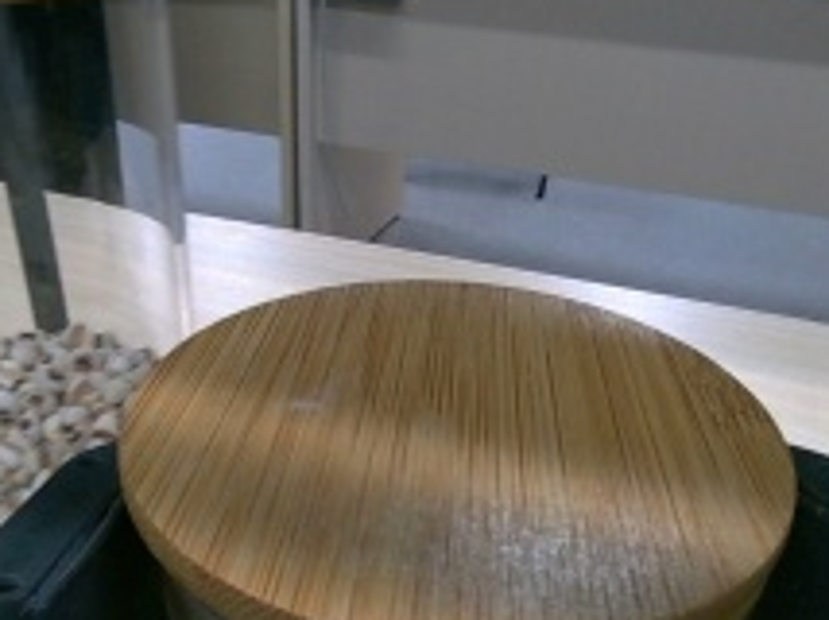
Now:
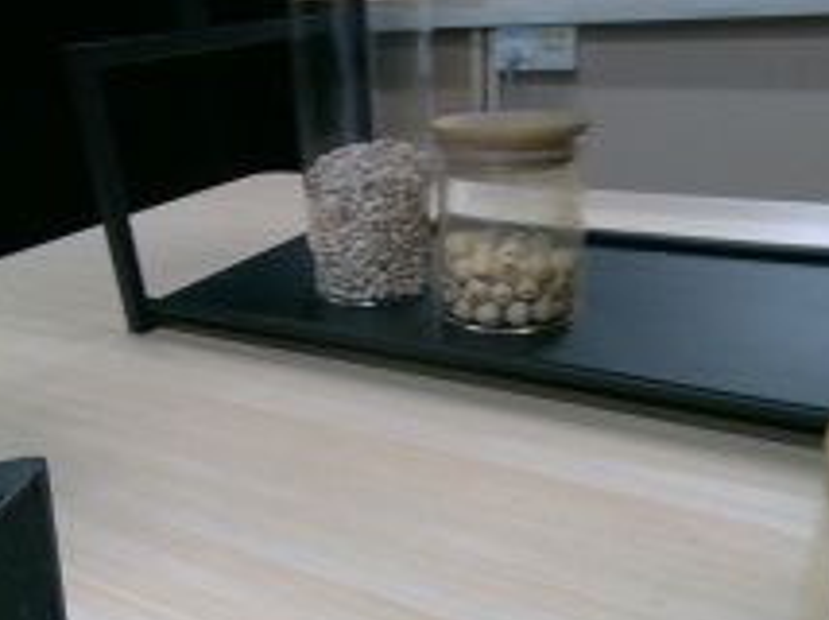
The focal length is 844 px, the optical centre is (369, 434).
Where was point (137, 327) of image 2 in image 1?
out of view
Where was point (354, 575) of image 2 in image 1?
out of view
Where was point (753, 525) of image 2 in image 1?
out of view
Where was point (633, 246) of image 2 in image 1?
hidden
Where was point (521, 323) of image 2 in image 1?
out of view
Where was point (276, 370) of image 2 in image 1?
out of view
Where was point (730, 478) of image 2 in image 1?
out of view
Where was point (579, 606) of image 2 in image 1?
out of view
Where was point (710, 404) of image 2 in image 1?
out of view
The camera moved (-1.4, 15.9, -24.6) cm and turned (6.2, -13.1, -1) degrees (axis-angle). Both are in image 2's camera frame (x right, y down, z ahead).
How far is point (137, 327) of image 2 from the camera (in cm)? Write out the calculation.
In image 1: out of view, so can't triangulate
Estimated depth ≈ 44.3 cm
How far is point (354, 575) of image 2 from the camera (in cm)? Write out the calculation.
In image 1: out of view, so can't triangulate
Estimated depth ≈ 25.1 cm
